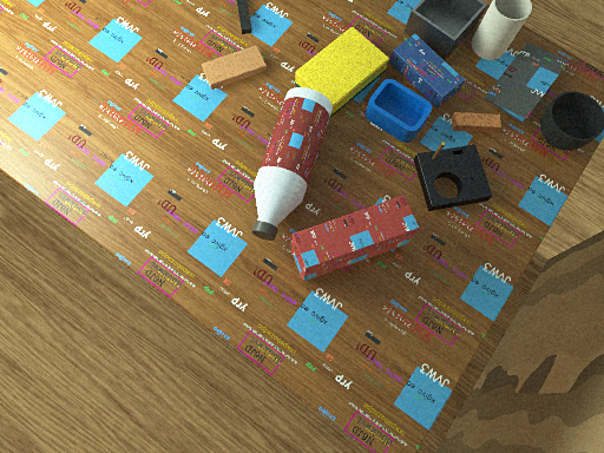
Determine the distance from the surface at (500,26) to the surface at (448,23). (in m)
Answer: 0.098 meters.
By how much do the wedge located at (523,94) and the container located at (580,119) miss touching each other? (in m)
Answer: 0.014 meters.
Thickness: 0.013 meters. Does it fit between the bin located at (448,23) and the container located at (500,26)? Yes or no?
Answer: No.
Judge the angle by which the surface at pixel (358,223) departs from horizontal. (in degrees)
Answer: 0°.
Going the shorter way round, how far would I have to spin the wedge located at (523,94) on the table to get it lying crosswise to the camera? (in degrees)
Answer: 52°.
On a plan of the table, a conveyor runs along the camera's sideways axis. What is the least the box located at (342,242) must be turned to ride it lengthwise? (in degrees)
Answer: 21°.
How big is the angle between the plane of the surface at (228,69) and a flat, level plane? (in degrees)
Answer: 0°.
